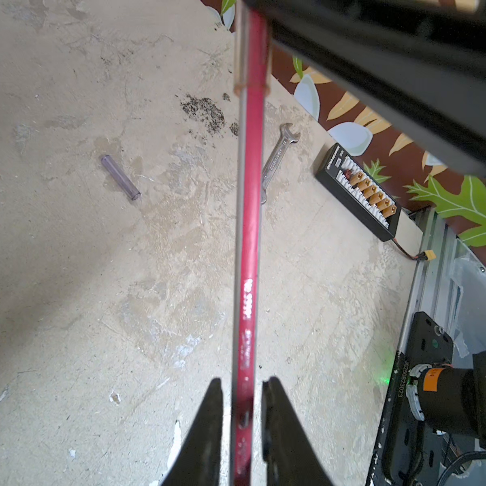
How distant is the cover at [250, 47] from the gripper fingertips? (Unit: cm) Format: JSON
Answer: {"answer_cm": 10.0}
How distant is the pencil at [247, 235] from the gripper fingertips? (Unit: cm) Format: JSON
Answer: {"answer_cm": 5.9}
